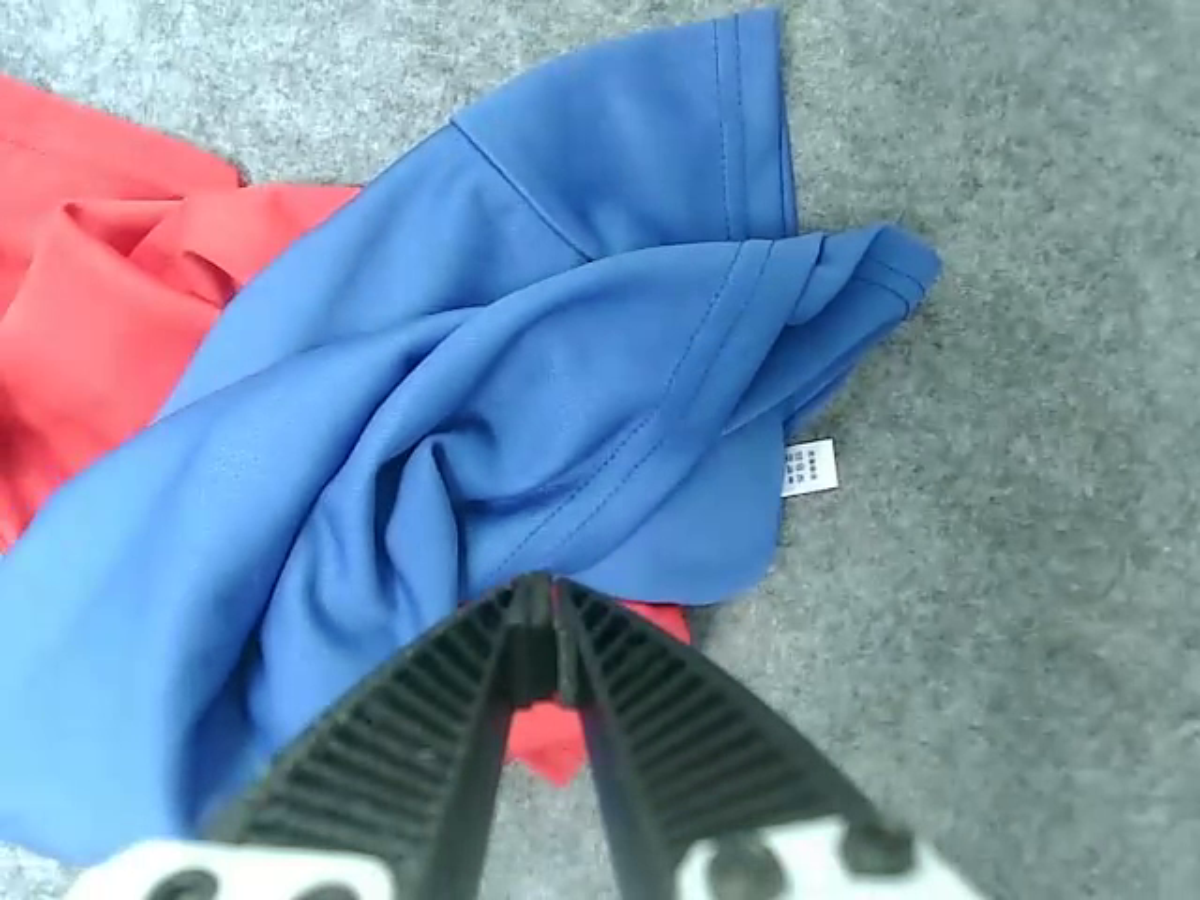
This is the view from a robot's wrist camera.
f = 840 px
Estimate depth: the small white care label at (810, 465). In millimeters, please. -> 235 mm
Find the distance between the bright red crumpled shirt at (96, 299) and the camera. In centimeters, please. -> 22.2 cm
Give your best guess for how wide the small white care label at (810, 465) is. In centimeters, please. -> 1.4 cm
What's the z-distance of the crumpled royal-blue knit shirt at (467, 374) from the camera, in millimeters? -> 197 mm
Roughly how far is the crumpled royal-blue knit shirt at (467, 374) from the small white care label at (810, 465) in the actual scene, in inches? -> 3.9 in
